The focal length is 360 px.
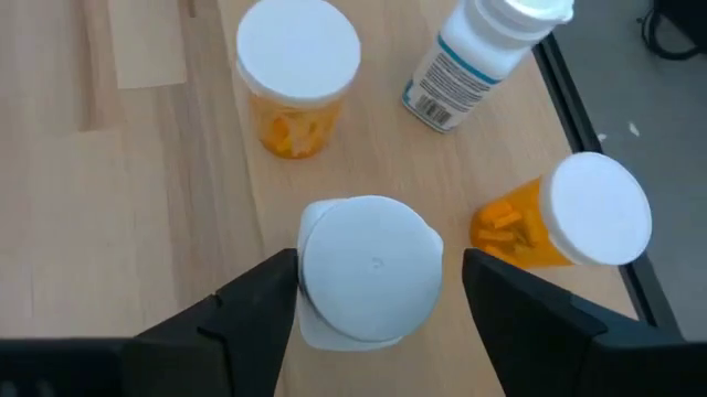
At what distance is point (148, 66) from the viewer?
0.768 ft

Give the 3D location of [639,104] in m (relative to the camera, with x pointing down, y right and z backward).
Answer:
(-0.386, 1.170, -1.441)

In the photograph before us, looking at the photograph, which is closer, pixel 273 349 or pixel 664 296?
pixel 273 349

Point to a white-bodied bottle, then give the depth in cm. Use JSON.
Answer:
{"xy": [370, 268], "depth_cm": 9.4}

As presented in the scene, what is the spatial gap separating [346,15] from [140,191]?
16.4cm

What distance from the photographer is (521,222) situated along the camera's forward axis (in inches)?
6.16

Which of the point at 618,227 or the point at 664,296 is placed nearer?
the point at 618,227

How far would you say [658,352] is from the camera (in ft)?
0.153

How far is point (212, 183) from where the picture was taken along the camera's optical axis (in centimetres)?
22.2

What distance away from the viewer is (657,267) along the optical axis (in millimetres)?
1250

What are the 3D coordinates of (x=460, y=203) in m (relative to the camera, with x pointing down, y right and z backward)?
(0.002, 0.061, -0.201)

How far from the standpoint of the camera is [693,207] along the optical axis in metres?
1.346

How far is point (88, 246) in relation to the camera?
199mm

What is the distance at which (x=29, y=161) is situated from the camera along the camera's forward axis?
0.205m

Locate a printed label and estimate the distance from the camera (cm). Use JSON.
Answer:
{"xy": [452, 85], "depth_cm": 17.1}

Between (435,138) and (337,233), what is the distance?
5.26 inches

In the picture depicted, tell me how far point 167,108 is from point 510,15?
20.2 centimetres

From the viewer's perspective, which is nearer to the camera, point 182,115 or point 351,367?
point 351,367

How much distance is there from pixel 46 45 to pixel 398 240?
0.871ft

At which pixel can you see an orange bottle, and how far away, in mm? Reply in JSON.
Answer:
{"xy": [296, 75], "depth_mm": 127}
